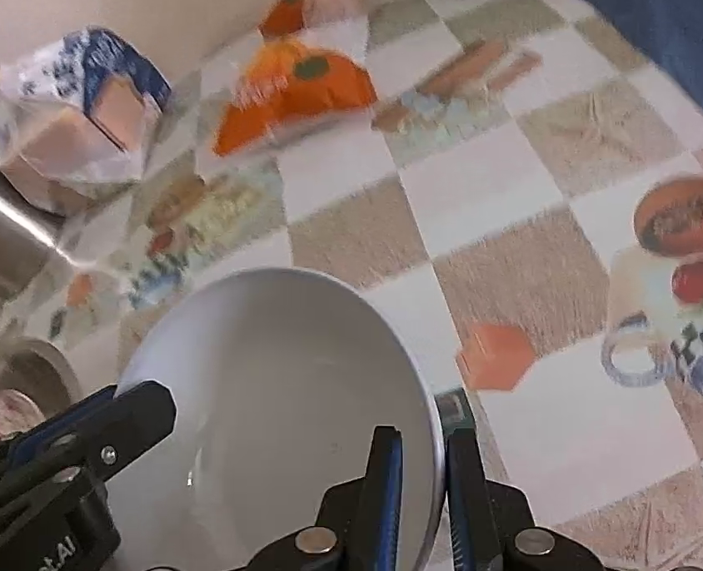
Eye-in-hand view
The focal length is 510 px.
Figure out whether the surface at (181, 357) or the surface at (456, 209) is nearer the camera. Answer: The surface at (181, 357).
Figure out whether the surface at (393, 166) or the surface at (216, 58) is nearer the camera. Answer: The surface at (393, 166).
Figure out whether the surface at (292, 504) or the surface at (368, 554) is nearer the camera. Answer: The surface at (368, 554).
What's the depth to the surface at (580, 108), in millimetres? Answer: About 230mm.
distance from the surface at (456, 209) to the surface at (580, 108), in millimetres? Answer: About 86mm.
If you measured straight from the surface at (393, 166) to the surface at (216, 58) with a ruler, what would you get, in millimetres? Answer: About 268mm.
